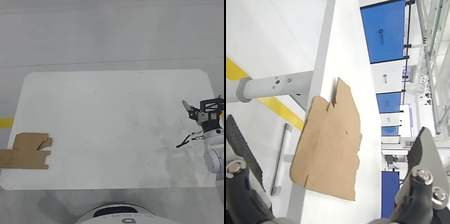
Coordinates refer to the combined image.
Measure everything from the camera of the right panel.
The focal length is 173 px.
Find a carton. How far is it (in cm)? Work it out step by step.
Pixel: (330, 143)
Edge pixels: (321, 193), (335, 81)
Apparent span = √((335 - 321)² + (193 - 81)²) = 113 px
Real span ≈ 14.6 cm
Depth = focal length · real span / apparent span = 173 · 14.6 / 113 = 22.4 cm
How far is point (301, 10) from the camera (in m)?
1.65
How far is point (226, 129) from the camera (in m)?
0.09
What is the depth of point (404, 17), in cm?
311.8
